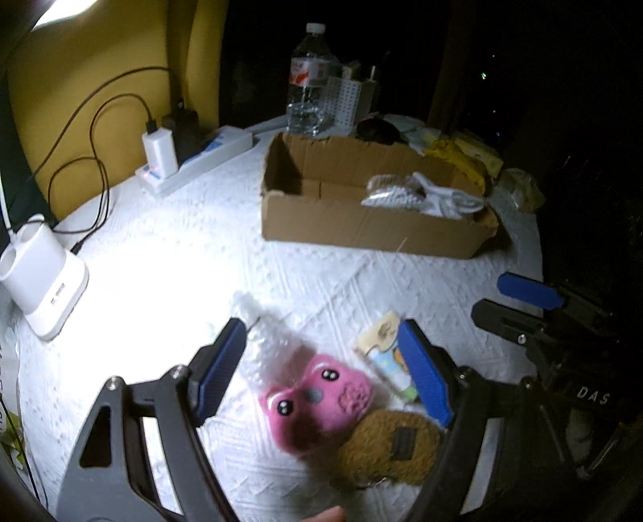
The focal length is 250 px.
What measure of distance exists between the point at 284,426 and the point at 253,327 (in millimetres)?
70

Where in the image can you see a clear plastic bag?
(261, 333)

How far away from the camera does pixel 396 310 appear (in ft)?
0.72

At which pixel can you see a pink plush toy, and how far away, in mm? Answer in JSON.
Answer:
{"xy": [318, 398], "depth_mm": 134}

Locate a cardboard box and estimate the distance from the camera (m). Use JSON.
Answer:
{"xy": [362, 225], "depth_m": 0.226}

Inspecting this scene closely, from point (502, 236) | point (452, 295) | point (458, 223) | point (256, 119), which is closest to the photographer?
point (458, 223)

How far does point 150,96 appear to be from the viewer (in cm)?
20.5

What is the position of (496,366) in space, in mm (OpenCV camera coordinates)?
(184, 111, 190)

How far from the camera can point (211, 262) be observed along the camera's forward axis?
0.727ft

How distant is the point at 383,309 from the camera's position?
0.721 feet

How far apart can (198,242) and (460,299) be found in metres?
0.29

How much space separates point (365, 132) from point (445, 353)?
42.0cm

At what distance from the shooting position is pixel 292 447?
0.380 ft

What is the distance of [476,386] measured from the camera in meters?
0.06

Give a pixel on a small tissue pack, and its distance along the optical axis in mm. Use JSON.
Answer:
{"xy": [392, 363], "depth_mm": 161}

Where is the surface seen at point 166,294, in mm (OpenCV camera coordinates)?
(-138, 32, 190)

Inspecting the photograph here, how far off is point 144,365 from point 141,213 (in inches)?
7.49

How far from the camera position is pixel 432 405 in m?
0.07

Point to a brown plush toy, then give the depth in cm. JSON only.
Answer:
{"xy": [396, 446], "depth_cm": 11.7}

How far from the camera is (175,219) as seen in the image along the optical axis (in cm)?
24.8

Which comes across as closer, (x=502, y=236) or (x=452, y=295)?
(x=452, y=295)

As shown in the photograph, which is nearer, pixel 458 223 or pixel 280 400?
pixel 280 400
